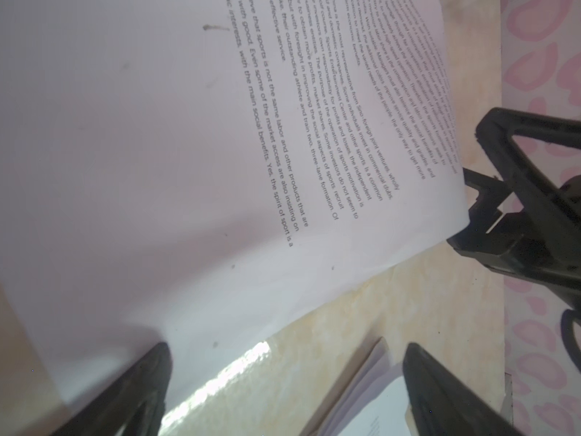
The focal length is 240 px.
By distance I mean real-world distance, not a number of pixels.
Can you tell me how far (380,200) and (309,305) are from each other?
0.256ft

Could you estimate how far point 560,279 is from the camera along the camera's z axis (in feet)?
0.477

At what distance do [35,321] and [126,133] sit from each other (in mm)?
59

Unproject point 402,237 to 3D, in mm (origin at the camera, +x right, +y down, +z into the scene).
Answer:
(80, 13, 175)

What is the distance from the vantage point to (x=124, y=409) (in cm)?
6.8

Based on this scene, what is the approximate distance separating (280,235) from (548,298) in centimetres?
62.6

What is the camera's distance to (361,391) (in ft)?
0.557

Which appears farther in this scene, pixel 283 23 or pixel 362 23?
pixel 362 23

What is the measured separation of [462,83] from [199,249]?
0.320 meters

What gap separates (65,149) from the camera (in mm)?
72

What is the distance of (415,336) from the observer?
229 mm

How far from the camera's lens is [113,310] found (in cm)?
8.1

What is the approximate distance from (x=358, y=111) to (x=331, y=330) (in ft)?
0.422

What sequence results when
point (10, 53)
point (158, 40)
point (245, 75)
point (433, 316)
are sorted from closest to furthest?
1. point (10, 53)
2. point (158, 40)
3. point (245, 75)
4. point (433, 316)

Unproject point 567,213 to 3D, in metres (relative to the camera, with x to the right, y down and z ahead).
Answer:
(0.128, -0.002, 0.115)

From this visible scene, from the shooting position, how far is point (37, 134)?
6.8 cm

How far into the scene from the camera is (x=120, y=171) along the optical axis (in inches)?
3.18

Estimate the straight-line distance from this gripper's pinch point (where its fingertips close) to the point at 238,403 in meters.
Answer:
0.043

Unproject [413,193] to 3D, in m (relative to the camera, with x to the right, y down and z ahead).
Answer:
(0.087, -0.016, 0.175)

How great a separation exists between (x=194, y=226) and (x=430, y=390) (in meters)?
0.097

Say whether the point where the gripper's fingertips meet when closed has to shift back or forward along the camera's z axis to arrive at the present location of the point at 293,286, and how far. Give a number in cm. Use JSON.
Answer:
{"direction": "forward", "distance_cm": 3.5}

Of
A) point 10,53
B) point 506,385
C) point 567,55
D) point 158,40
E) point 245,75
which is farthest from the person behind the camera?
point 506,385

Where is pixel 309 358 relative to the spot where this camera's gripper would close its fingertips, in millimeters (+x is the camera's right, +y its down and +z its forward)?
(14, 26, 49)

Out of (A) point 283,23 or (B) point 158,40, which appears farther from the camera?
(A) point 283,23

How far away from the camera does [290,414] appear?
0.446 ft

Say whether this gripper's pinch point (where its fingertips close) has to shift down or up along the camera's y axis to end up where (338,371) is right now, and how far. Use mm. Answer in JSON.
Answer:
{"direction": "down", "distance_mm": 43}

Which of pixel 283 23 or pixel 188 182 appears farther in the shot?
pixel 283 23
